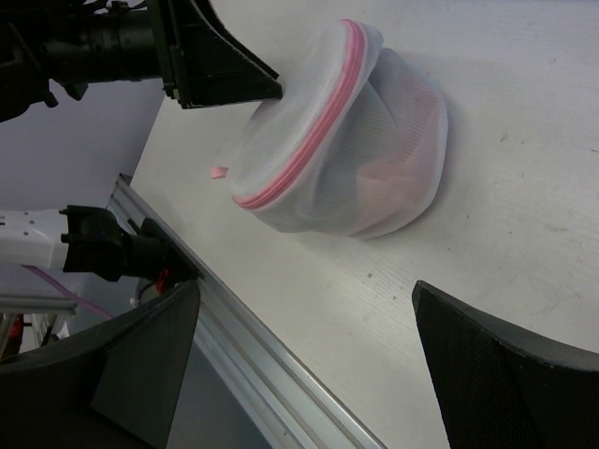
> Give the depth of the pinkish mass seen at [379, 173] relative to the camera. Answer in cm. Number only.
26.6
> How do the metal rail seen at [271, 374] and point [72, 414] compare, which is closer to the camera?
point [72, 414]
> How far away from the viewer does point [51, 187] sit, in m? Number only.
0.698
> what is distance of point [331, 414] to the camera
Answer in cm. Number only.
34.0
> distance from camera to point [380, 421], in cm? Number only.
31.0
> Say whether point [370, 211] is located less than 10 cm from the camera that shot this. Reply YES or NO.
NO
